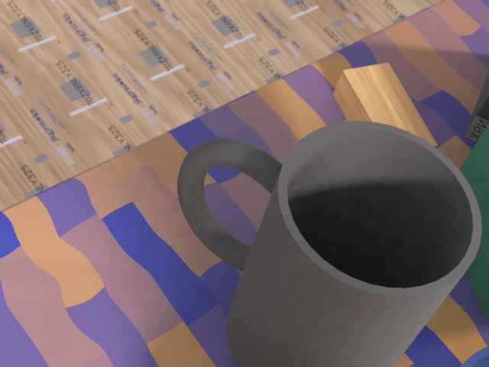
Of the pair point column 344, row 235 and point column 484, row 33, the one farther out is point column 484, row 33.
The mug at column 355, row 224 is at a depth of 0.358 m.
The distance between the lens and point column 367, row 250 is 0.365 m.
